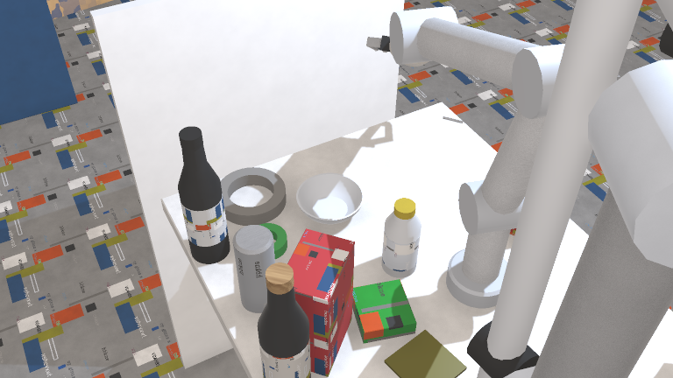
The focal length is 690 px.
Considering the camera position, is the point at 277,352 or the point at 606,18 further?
the point at 277,352

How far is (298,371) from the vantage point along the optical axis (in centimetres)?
82.5

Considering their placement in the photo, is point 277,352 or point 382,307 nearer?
point 277,352

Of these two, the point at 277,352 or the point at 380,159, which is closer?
the point at 277,352

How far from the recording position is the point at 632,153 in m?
0.407

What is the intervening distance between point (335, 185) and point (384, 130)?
18.9cm

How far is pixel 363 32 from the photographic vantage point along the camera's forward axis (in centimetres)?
136.3

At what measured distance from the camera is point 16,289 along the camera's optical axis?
195.1 centimetres

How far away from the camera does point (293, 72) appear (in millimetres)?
1339

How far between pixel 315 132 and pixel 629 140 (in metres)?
1.085

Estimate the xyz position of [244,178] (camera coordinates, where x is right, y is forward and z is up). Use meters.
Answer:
(-0.155, 1.155, 0.018)

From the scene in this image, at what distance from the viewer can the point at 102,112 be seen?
8.349 ft

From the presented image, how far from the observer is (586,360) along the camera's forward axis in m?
0.530

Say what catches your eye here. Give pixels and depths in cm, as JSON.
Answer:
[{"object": "box", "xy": [383, 311], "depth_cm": 95.2}, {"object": "bottle", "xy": [284, 338], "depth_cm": 77.6}]

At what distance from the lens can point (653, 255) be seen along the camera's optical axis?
417 millimetres

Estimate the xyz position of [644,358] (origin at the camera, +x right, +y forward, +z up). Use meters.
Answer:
(0.412, 0.934, -0.227)

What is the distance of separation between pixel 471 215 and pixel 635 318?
0.413 metres

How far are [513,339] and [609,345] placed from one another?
0.209 metres
